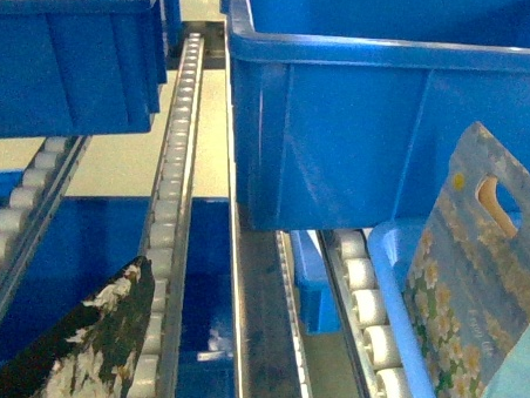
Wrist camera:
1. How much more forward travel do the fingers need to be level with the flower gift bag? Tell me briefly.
0.098 m along the approach axis.
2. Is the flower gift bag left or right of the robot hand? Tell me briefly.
Right, as far as I can tell.
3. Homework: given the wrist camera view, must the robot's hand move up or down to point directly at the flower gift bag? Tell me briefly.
Down in the wrist-cam view.
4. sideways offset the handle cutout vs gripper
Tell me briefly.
0.092 m right.
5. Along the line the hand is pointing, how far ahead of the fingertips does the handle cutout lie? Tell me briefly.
Estimated 0.147 m.
